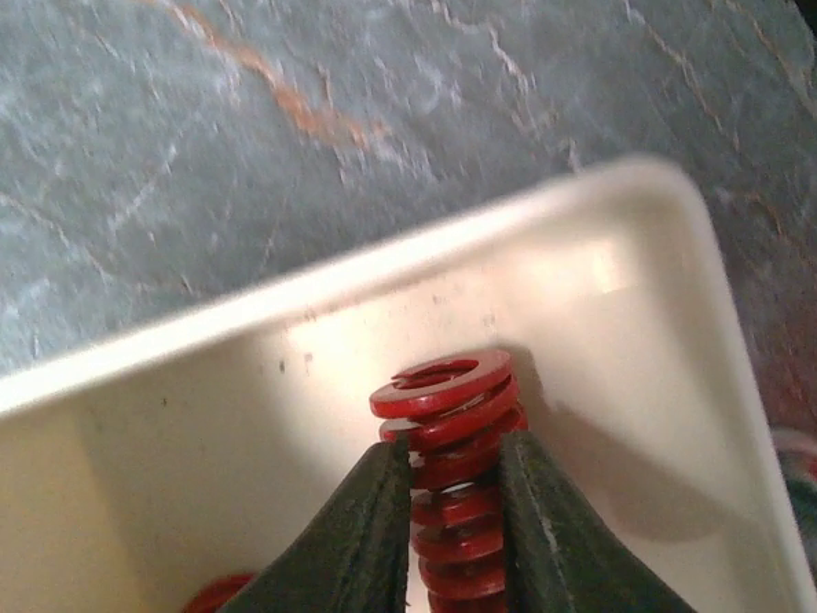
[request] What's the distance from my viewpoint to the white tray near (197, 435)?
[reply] approximately 11.3 centimetres
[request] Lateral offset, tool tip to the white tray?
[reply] left by 5.2 centimetres
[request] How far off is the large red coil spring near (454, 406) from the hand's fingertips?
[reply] approximately 1.1 centimetres
